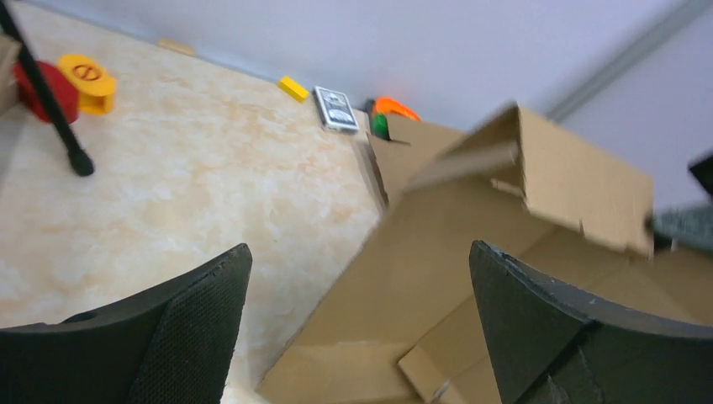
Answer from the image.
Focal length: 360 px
Considering the yellow block located at (85, 73) and the box located at (377, 342), the one nearest the gripper tips turns out to be the box.
To be level with the tripod, the gripper must still advance 0.174m.
The left-right offset of the red block located at (66, 92) with respect to the end effector is 0.306m to the left.
Measured sideways from the fingers, the position of the tripod is 0.275m to the left.
